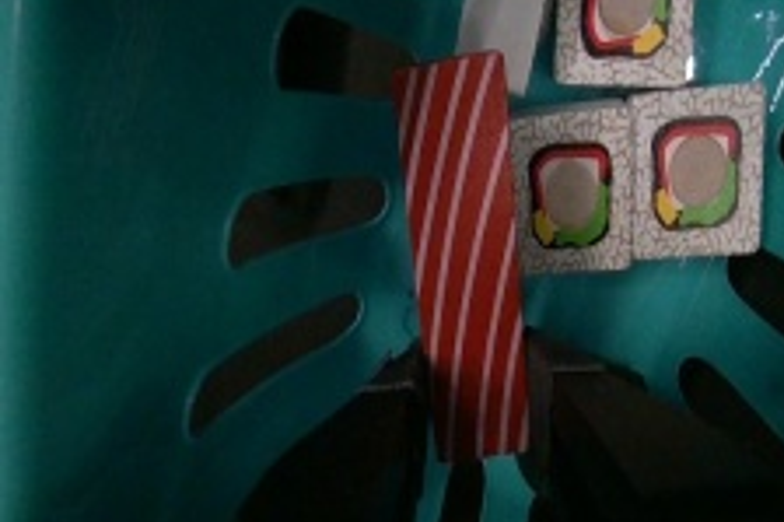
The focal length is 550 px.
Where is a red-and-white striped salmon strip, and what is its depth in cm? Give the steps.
Location: (453, 117)
Edge pixels: (416, 262), (517, 252)
Apparent size = √((517 - 416)² + (262 - 252)²) = 101 px
Actual size ≈ 2.3 cm
Distance from the camera = focal length · actual size / apparent size = 550 · 2.3 / 101 = 12.5 cm
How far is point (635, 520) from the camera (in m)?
0.08
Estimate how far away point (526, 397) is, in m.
0.13
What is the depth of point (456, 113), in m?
0.12
